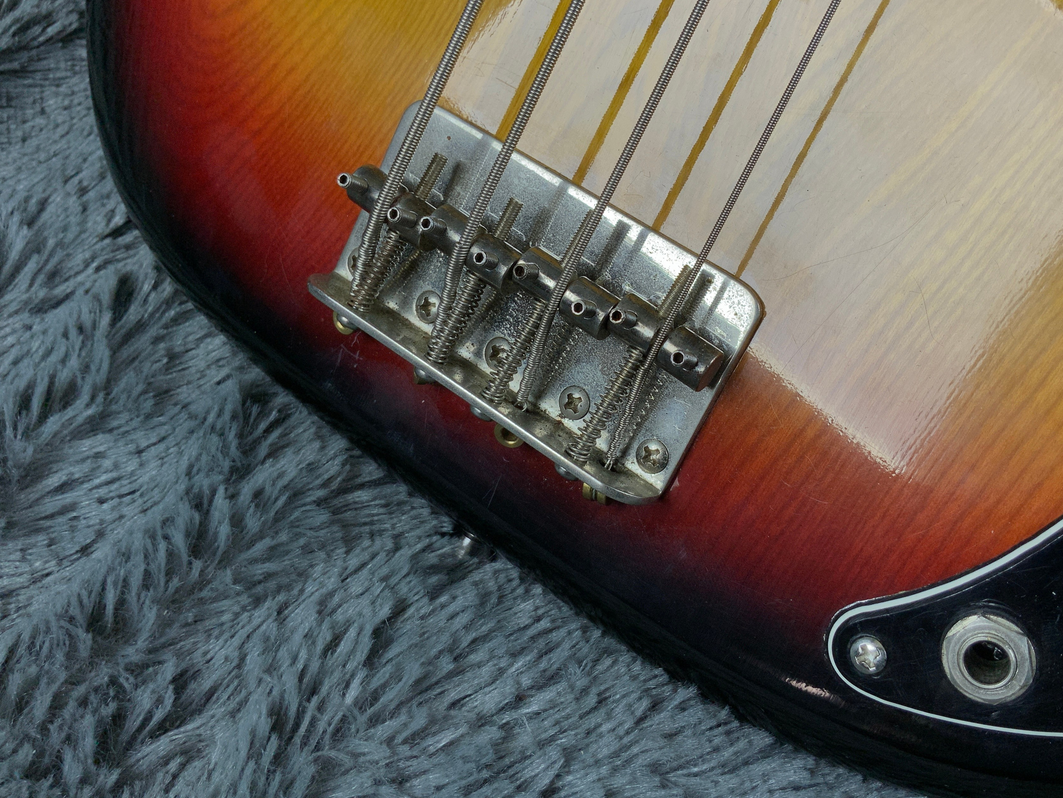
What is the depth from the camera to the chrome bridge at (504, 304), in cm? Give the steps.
Edges: (347, 244), (690, 443)
Actual span across the line of sight ≈ 6.9 cm
Apparent span = sqrt((690 - 347)^2 + (443 - 244)^2) = 397 px
Focal length ≈ 1070 px
Distance from the camera = focal length * actual span / apparent span = 1070 * 6.9 / 397 = 18.6 cm
